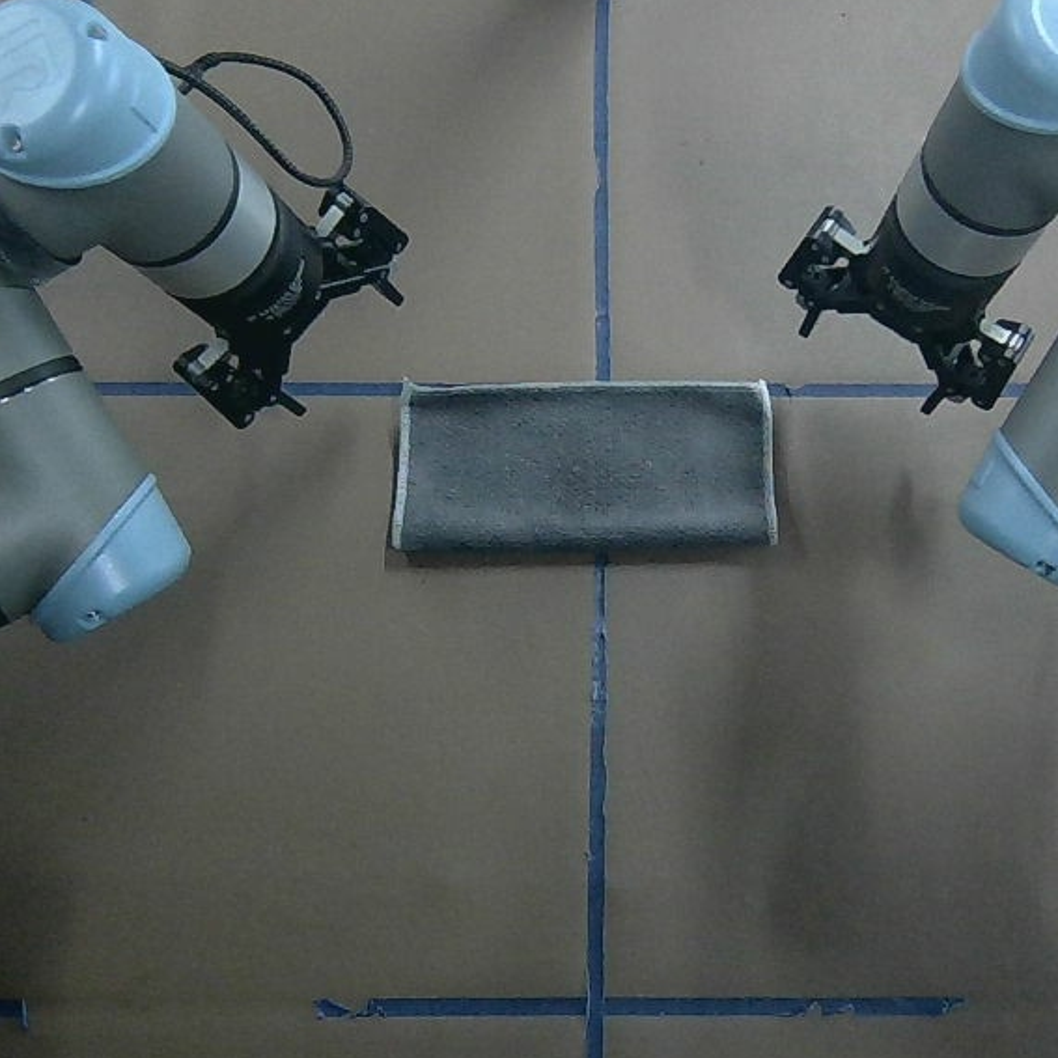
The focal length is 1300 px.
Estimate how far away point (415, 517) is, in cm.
84.8
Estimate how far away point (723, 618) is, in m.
0.843
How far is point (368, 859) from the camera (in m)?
0.787
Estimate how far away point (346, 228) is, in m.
0.735
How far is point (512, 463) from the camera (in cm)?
86.8
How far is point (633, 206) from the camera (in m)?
0.948
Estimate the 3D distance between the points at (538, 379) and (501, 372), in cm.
3.0
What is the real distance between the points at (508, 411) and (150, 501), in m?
0.332
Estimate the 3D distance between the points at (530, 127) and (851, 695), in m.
0.486
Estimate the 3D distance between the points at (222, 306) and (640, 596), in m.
0.322
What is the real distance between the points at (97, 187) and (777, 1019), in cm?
56.5
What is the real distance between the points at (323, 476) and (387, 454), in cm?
4.4
